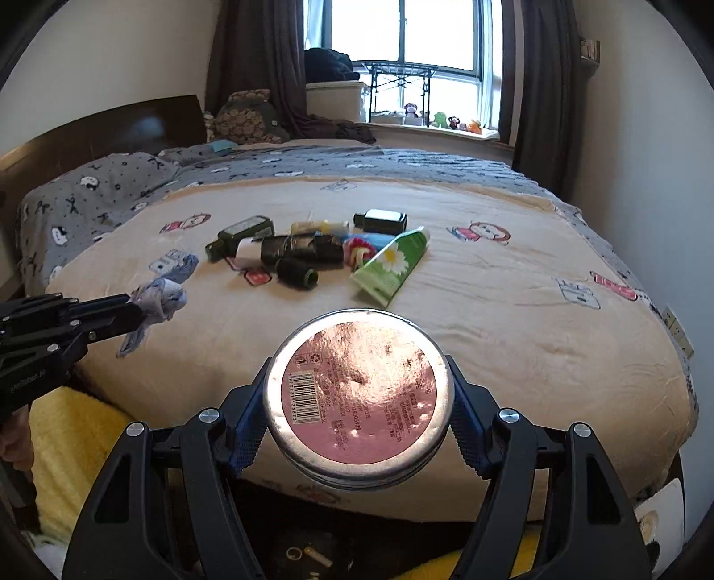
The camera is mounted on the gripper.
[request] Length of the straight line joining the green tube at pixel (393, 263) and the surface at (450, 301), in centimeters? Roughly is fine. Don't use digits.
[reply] Eight centimetres.
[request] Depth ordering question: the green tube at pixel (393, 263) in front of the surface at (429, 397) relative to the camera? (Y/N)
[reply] N.
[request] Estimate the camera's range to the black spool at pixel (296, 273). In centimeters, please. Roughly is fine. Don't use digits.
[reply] Twenty-nine centimetres.
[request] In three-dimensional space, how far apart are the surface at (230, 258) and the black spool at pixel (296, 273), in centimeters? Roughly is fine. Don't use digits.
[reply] Thirteen centimetres.
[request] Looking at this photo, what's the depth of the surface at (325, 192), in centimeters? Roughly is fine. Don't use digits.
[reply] Fifty-nine centimetres.
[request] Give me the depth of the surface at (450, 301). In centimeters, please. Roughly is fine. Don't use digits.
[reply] Twenty-seven centimetres.
